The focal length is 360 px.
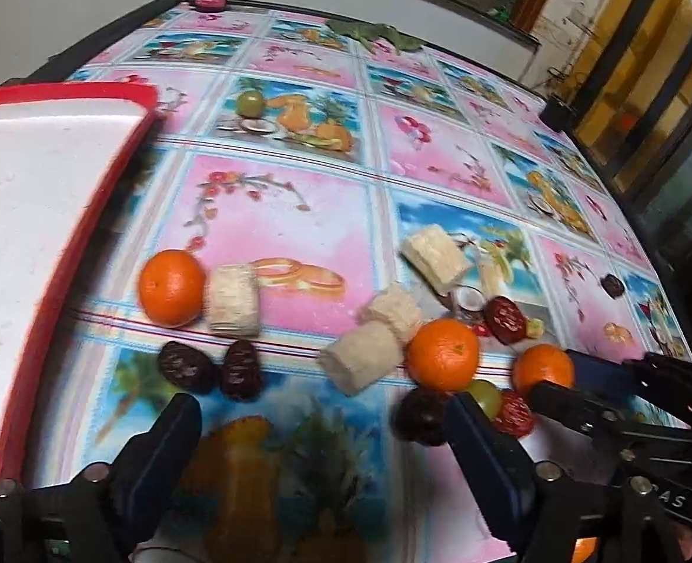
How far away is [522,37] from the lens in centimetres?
113.8

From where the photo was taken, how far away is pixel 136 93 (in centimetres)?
21.6

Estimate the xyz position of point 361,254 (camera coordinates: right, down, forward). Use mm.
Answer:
(9, -16, 217)

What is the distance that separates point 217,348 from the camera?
15.5cm

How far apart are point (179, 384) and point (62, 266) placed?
2.85 inches

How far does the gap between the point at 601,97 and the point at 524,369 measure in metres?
1.667

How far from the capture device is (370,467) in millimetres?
143

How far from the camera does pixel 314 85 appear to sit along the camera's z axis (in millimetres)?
345

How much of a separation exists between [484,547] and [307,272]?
0.173 meters

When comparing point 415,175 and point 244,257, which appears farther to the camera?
point 415,175

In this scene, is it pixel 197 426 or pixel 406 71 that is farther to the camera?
pixel 406 71

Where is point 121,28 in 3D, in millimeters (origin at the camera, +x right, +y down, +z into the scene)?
(-330, -394, 370)

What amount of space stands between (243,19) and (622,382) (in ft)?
2.197

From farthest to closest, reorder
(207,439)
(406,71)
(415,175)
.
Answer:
(406,71) > (415,175) > (207,439)

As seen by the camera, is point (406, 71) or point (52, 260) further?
point (406, 71)

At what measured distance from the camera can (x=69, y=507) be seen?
0.047 metres

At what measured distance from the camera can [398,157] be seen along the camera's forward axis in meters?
0.299

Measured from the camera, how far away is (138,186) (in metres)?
0.199

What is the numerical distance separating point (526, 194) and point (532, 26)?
1.387 m

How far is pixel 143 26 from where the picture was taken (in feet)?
1.272

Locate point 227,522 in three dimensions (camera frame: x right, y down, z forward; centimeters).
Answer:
(-4.4, 9.2, 11.1)

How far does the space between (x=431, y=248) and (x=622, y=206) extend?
505mm

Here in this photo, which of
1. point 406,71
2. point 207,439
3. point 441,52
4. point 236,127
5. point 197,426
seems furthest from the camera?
point 441,52
